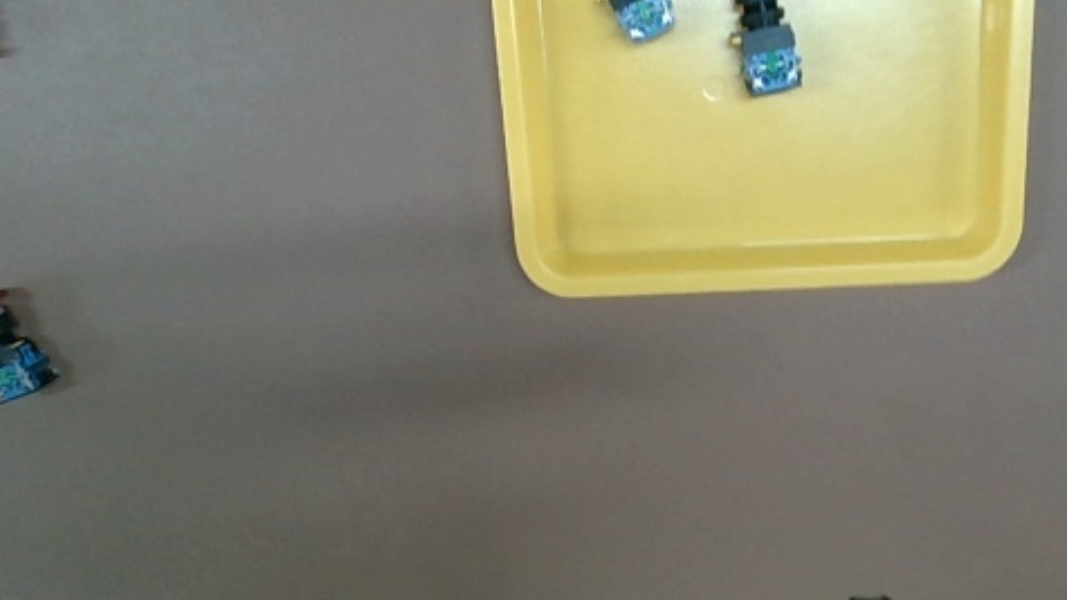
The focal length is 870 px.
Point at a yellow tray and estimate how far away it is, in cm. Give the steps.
Position in the image: (657, 178)
Opposite edges: (502, 94), (1029, 58)
Size in pixels = sqrt((1029 - 502)**2 + (94 - 58)**2) = 528 px
Real size ~ 33.1 cm
Depth = focal length * real size / size in pixels = 870 * 33.1 / 528 = 54.5 cm
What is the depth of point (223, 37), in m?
0.583
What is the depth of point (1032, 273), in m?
0.591
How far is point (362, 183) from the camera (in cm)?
60.4
